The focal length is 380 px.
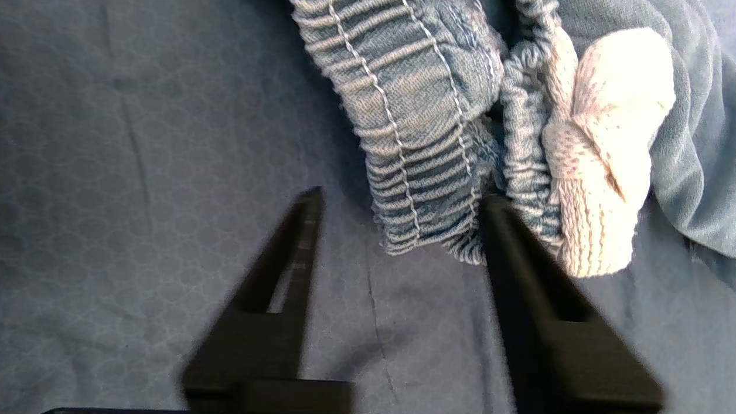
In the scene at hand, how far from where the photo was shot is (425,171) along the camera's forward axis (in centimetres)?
13.0

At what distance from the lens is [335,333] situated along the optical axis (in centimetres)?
14.1

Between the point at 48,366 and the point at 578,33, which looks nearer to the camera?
the point at 48,366

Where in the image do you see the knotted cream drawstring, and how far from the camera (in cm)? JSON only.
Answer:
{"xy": [603, 155], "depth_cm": 12.1}

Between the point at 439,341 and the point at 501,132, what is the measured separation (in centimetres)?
9.0

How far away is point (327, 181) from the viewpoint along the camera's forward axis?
14.2cm

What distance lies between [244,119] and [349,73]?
0.130 ft

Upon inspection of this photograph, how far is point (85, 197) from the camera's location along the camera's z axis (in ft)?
0.369

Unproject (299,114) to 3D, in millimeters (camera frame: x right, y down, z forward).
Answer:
(-25, -33, 137)

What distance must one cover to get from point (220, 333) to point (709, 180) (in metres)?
0.269

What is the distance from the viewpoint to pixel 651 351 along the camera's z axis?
9.66 inches

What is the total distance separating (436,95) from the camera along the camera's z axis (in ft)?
0.397

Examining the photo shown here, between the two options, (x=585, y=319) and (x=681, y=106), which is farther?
(x=681, y=106)

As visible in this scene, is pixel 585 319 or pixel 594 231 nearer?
pixel 585 319

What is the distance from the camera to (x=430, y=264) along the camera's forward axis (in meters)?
0.162

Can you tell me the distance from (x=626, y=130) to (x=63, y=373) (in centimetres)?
18.4

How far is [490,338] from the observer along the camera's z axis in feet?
0.586

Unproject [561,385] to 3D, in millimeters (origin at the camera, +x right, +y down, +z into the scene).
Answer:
(36, 33, 70)
